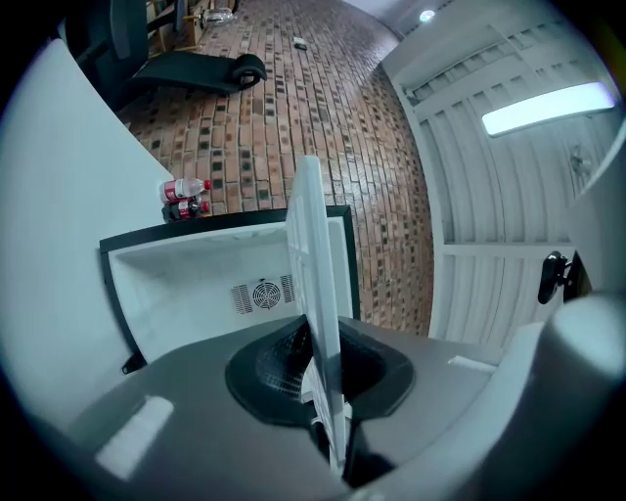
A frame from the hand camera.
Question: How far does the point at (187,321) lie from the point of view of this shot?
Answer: 12.1 inches.

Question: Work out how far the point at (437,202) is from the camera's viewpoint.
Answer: 45.7 inches.

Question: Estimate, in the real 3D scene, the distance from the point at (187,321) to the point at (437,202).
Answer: 74.6 inches.

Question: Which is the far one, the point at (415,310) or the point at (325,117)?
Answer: The point at (415,310).

